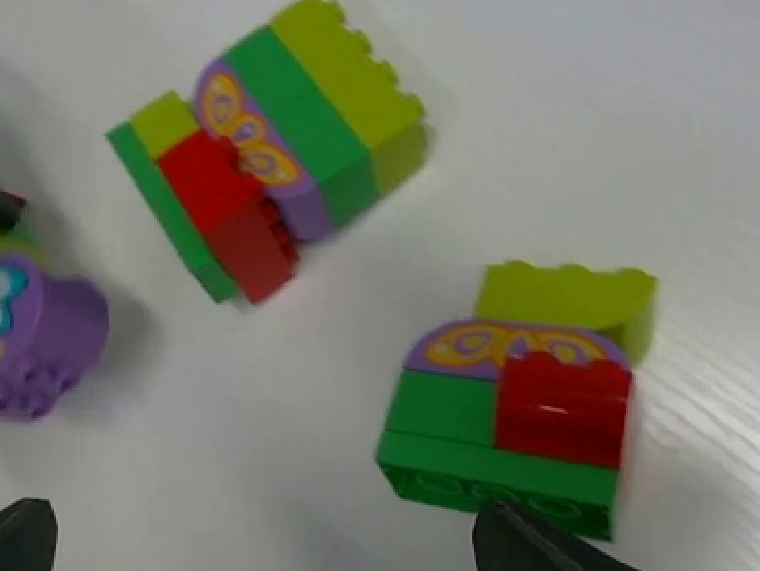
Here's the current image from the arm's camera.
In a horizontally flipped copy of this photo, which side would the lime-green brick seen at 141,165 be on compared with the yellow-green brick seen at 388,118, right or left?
right
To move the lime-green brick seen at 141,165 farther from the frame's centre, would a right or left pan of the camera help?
right
